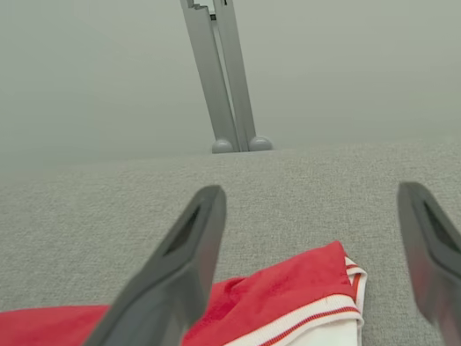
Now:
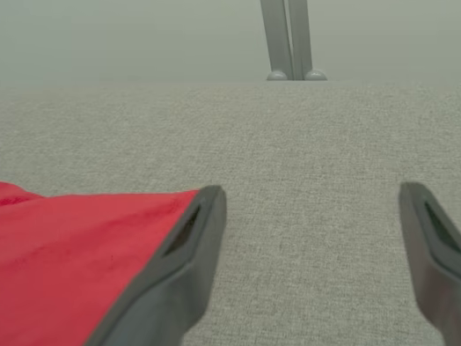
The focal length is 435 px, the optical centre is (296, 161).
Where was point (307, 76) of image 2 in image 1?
[251, 143]
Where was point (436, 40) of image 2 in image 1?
[372, 101]
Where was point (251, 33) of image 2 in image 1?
[192, 104]
